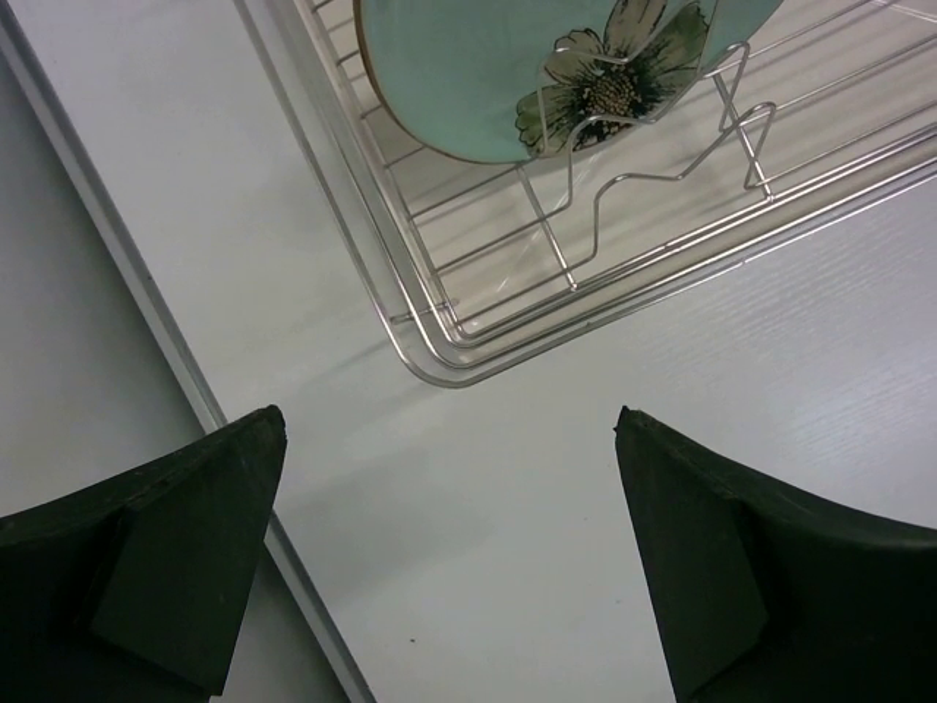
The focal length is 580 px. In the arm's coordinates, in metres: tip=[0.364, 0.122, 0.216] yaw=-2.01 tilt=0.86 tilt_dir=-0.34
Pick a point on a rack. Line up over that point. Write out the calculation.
Rack: at (489, 264)
Spot straight below the gripper: (498, 377)
Gap right in the picture ≈ -0.003 m
Gap up in the picture ≈ 0.066 m
Picture right, in the arm's axes = (cos(yaw), sin(yaw)) = (cos(-2.01), sin(-2.01)) = (-0.425, -0.905)
Picture up, in the arm's axes = (-sin(yaw), cos(yaw)) = (0.905, -0.425)
Move = gap right · picture right + gap up · picture up = -0.003 · (-0.425, -0.905) + 0.066 · (0.905, -0.425) = (0.061, -0.025) m
Goal = tip + move = (0.364, 0.122) + (0.061, -0.025) = (0.425, 0.097) m
Length of the move = √(0.061² + (-0.025)²) = 0.066 m
Lined up before moving (within 0.02 m)? 0.066 ≥ 0.02, so no
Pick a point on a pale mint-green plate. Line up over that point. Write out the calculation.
Pale mint-green plate: at (457, 66)
Spot straight below the gripper: (498, 377)
Gap right in the picture ≈ -0.007 m
Gap up in the picture ≈ 0.130 m
Picture right, in the arm's axes = (cos(yaw), sin(yaw)) = (cos(-2.01), sin(-2.01)) = (-0.425, -0.905)
Picture up, in the arm's axes = (-sin(yaw), cos(yaw)) = (0.905, -0.425)
Move = gap right · picture right + gap up · picture up = -0.007 · (-0.425, -0.905) + 0.130 · (0.905, -0.425) = (0.121, -0.049) m
Goal = tip + move = (0.364, 0.122) + (0.121, -0.049) = (0.485, 0.073) m
Length of the move = √(0.121² + (-0.049)²) = 0.131 m
Lined up before moving (within 0.02 m)? 0.131 ≥ 0.02, so no
